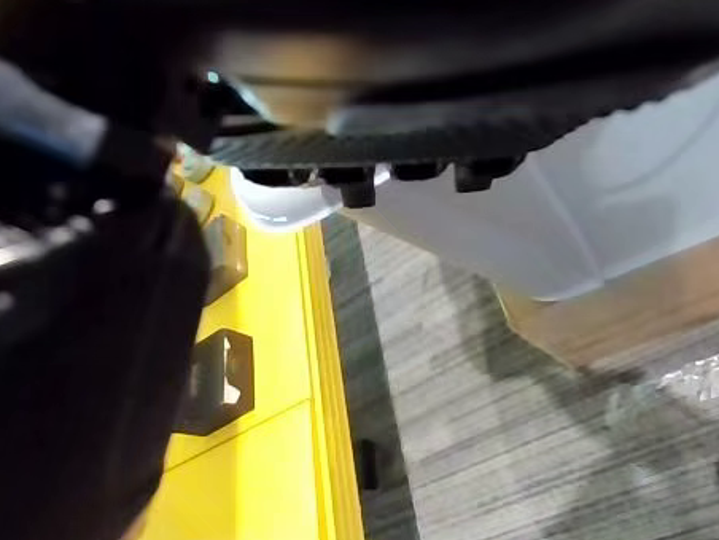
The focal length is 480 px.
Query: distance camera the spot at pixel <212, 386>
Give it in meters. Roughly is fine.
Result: 0.65
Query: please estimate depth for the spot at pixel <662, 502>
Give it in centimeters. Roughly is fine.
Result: 56
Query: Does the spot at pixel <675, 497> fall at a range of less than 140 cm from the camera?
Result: Yes.
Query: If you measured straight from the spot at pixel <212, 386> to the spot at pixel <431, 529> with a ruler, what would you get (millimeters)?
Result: 375
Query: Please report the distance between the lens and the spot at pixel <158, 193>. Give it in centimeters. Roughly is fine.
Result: 6
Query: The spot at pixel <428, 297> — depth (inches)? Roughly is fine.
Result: 33
